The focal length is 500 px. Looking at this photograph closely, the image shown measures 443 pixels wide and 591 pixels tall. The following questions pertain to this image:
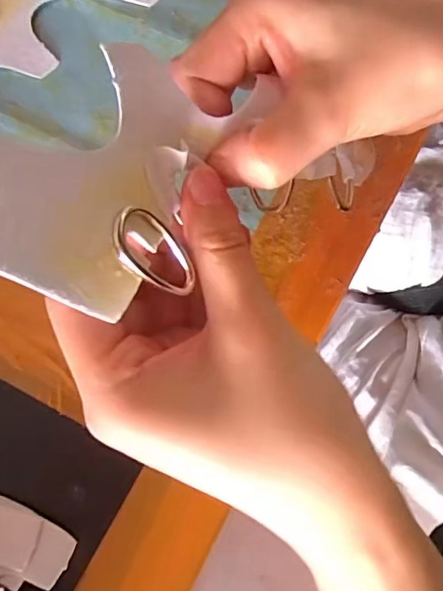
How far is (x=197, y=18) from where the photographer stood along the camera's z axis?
0.882ft

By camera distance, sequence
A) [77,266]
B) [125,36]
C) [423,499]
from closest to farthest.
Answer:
[77,266]
[125,36]
[423,499]

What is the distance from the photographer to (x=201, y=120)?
0.170m

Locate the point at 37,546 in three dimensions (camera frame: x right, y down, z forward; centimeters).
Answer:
(-7.8, 10.7, 23.6)

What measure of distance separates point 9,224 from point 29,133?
166 millimetres

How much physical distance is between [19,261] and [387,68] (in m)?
0.126

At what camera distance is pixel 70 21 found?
0.275 m

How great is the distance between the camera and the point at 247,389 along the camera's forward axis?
14.7 cm

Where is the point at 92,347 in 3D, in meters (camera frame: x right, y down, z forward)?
(-0.037, 0.015, 0.153)

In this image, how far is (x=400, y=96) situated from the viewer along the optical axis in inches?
6.33

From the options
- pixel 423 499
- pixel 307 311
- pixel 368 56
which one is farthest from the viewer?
pixel 423 499

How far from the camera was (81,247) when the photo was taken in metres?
0.135

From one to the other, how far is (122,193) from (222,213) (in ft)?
0.109

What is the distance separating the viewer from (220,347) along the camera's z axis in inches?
6.04

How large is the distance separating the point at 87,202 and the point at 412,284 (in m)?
0.316

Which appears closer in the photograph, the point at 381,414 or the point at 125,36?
the point at 125,36

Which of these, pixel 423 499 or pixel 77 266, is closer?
pixel 77 266

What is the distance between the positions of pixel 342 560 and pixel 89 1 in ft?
0.956

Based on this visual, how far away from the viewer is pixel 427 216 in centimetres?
36.9

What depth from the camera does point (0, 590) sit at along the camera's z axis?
231 millimetres

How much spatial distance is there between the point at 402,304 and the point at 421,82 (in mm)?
272

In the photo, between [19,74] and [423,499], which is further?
[423,499]

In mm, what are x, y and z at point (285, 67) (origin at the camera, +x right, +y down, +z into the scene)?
(22, -80, 169)
